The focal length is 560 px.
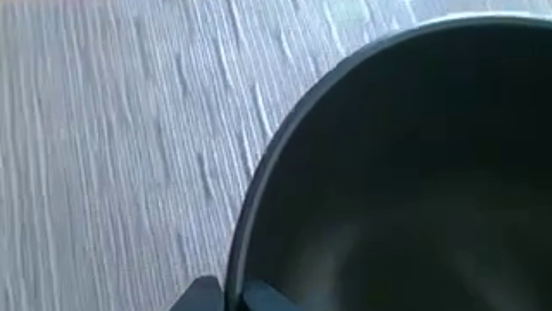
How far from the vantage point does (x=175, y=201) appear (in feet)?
0.77

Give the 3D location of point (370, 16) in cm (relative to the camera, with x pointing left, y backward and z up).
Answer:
(-4.7, -31.5, 7.2)

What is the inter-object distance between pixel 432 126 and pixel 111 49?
16.8 cm

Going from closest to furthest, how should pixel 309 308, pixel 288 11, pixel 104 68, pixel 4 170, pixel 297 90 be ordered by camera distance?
pixel 309 308 < pixel 4 170 < pixel 104 68 < pixel 297 90 < pixel 288 11

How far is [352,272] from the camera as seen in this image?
149 millimetres

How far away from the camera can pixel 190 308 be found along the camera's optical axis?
8.6cm

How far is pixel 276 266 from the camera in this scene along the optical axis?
13.3 cm

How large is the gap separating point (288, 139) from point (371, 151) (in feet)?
0.11

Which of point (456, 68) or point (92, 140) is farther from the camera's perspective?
point (92, 140)

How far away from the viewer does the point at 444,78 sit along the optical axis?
0.14m

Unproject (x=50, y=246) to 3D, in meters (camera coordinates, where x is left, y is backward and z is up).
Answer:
(0.090, -0.211, -0.036)

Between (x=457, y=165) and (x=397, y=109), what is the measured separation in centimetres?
2.7

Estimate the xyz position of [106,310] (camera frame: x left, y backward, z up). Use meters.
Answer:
(0.065, -0.206, -0.060)

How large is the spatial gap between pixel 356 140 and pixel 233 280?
5.6 cm

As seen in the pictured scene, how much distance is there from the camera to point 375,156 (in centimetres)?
14.6

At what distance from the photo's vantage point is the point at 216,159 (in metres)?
0.25

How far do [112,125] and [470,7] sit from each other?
211 mm

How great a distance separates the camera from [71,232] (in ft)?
0.71

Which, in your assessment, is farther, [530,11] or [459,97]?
[530,11]

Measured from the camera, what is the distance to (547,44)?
14.6 cm

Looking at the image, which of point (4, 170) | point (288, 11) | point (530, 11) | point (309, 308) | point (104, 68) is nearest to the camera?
point (309, 308)

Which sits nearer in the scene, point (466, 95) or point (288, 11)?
point (466, 95)
